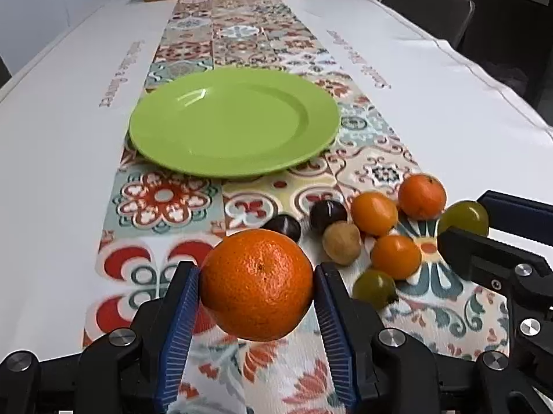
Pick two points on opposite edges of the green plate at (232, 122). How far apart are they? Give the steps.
Real size: about 21.3 cm
Edge pixels: (130, 122), (338, 122)
Size in the image = 338 - 130 = 208 px
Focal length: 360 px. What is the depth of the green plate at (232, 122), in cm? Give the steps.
Distance = focal length * real size / size in the image = 360 * 21.3 / 208 = 36.9 cm
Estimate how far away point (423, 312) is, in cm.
20.8
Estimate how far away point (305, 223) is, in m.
0.272
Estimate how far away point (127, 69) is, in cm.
52.6
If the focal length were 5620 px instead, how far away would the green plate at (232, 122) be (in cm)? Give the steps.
Distance = focal length * real size / size in the image = 5620 * 21.3 / 208 = 575.5 cm
